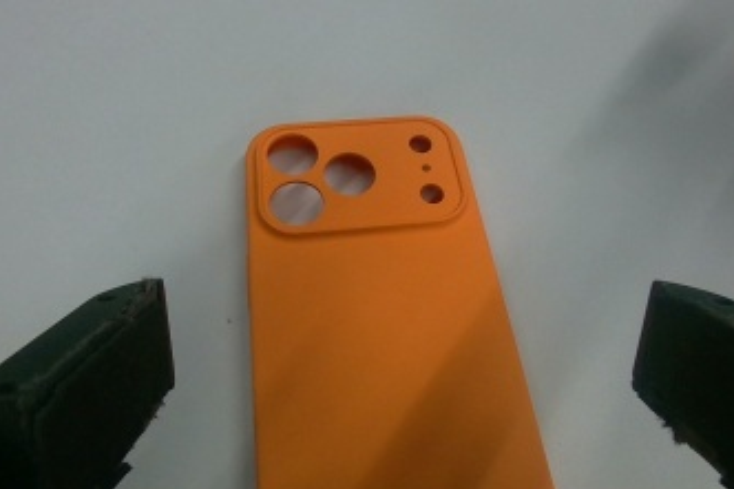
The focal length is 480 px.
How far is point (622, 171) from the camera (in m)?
0.173
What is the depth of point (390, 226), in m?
0.145
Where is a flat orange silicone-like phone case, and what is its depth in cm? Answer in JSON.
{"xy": [390, 355], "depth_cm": 13.0}
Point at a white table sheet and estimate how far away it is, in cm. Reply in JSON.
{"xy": [58, 133], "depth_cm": 17.3}
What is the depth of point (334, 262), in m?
0.140
